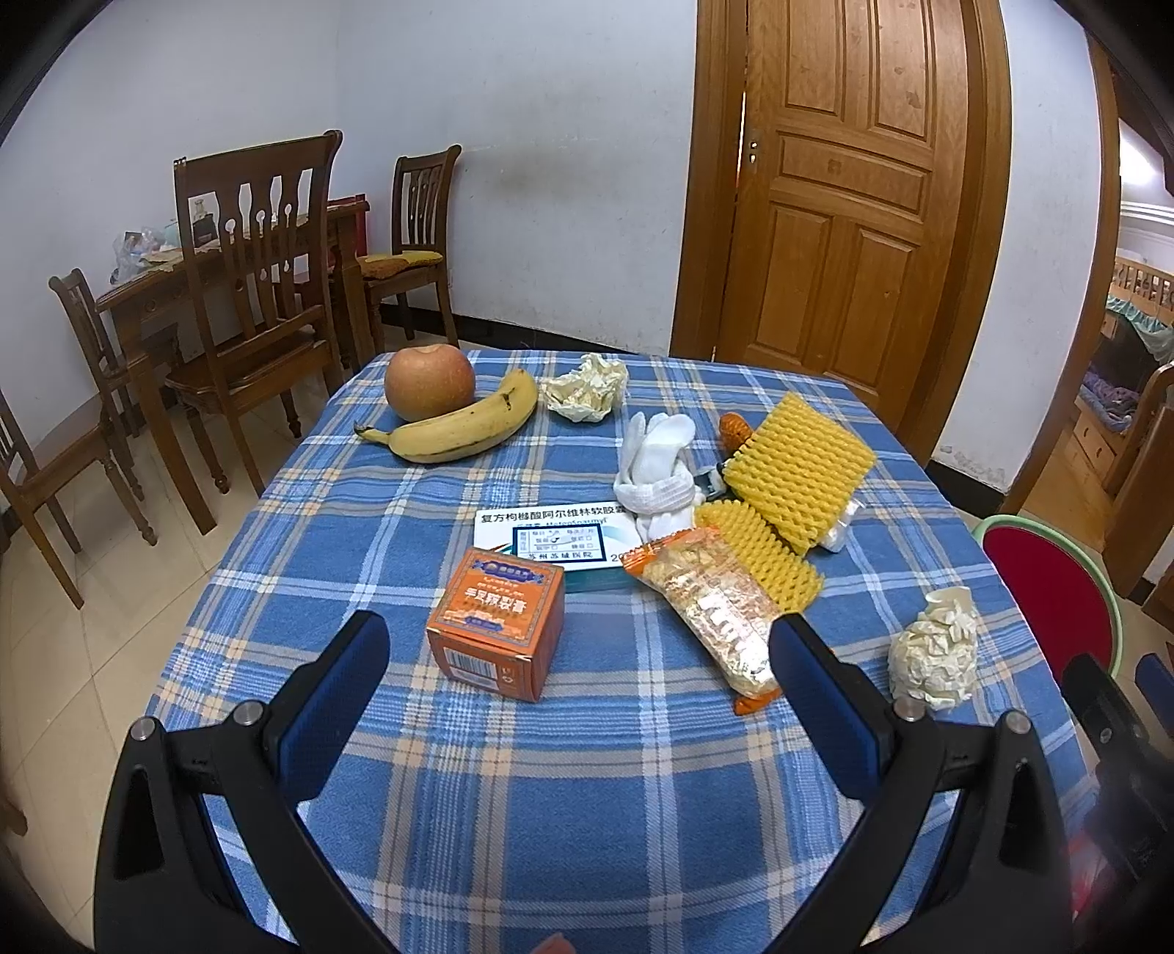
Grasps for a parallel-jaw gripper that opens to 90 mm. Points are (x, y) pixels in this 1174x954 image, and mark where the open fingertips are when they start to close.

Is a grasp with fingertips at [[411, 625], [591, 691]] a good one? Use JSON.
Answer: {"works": true}

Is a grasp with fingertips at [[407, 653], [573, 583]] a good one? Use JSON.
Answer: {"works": true}

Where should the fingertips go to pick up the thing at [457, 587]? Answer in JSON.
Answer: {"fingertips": [[429, 608], [591, 662]]}

